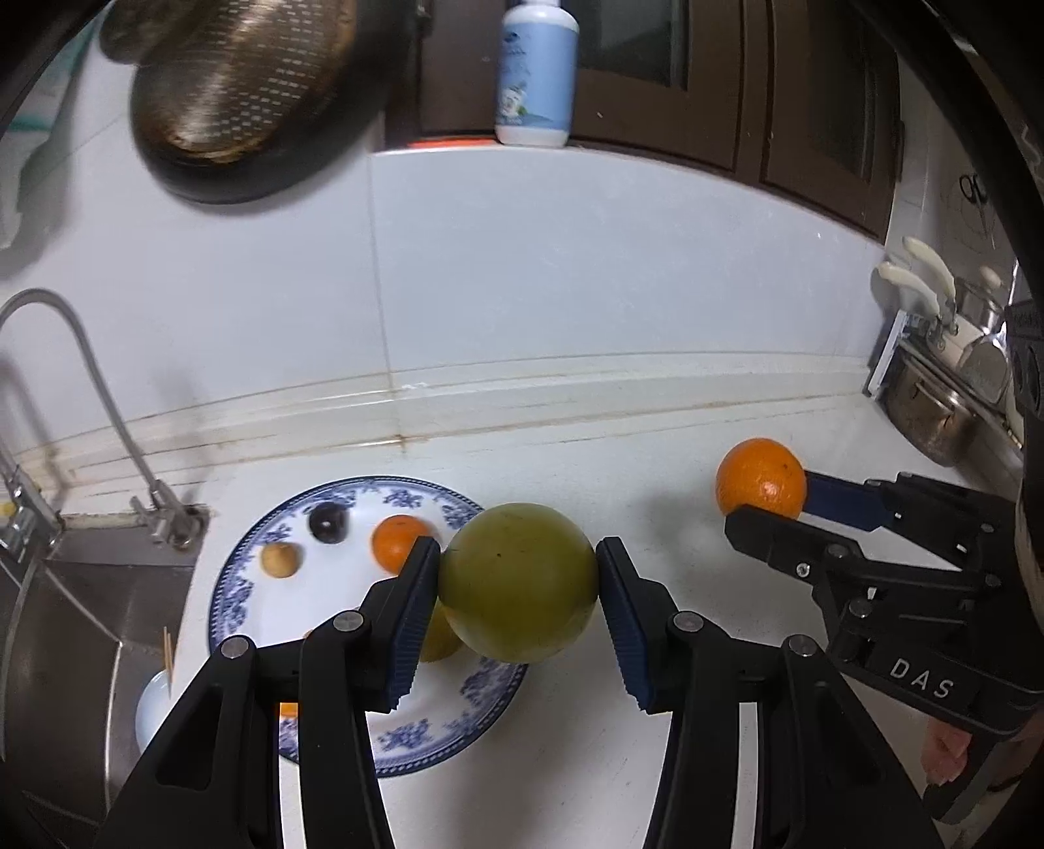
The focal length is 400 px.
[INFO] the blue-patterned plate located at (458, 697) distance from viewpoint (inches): 7
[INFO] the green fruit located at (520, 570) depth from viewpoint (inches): 4
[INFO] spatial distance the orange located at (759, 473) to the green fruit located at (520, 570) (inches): 4
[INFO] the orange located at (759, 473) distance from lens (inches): 5
